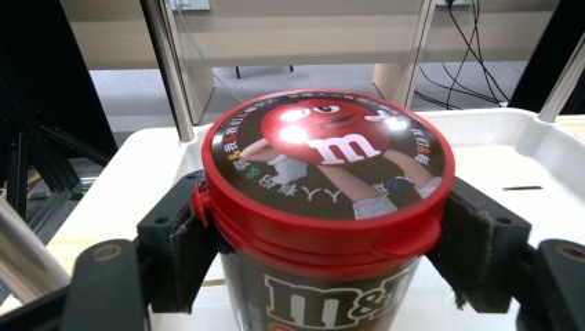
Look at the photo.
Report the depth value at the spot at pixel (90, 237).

0.26m.

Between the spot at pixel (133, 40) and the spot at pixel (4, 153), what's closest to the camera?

The spot at pixel (4, 153).

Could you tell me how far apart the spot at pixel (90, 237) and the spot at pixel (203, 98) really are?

1.77m.

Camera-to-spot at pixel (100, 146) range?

1.17m.

